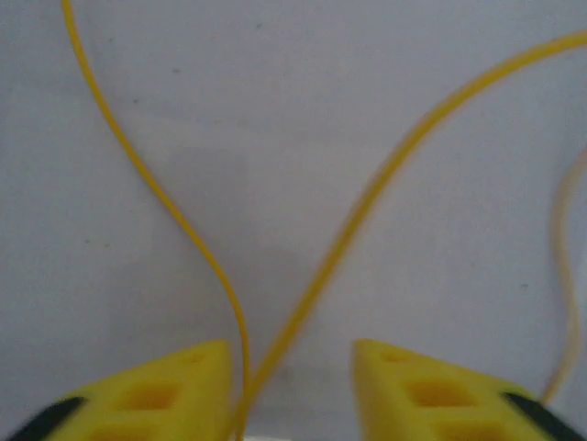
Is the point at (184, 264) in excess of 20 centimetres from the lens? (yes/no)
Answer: No
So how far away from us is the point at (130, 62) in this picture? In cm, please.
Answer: Approximately 9.2 centimetres.
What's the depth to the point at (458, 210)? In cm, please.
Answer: It's 12.1 centimetres away.
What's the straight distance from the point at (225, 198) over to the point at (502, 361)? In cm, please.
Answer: Straight line: 11.9 centimetres.
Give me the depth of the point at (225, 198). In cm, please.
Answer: Maybe 10.3 centimetres.
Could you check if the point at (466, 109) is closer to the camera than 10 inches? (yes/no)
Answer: Yes
